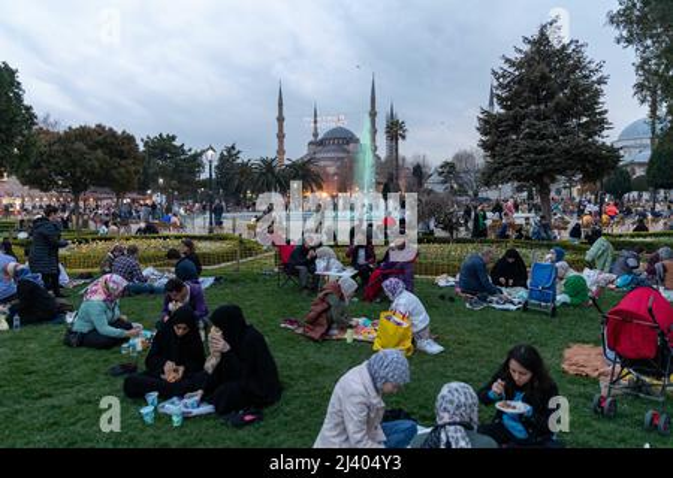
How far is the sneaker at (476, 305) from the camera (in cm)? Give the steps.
Edges: (465, 301), (486, 305)
Real span across the view: about 36.8 cm
Span in the image = sqrt((486 - 465)^2 + (305 - 301)^2) = 21 px
Focal length: about 540 px
Depth = focal length * real span / span in the image = 540 * 36.8 / 21 = 946.3 cm
